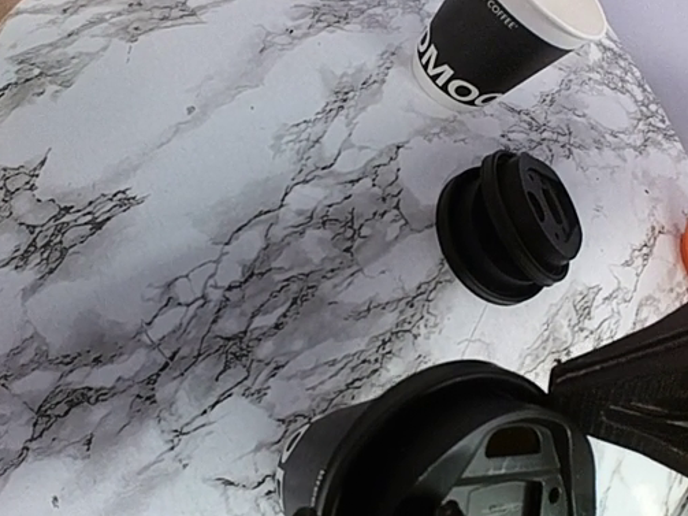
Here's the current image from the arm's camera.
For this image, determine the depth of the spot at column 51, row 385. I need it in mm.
168 millimetres
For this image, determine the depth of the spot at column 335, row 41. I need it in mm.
278 millimetres
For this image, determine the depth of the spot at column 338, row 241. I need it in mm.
238 millimetres
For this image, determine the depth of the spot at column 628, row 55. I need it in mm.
455 millimetres
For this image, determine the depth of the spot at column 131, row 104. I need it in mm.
218 millimetres
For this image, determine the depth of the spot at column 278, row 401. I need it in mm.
203 millimetres
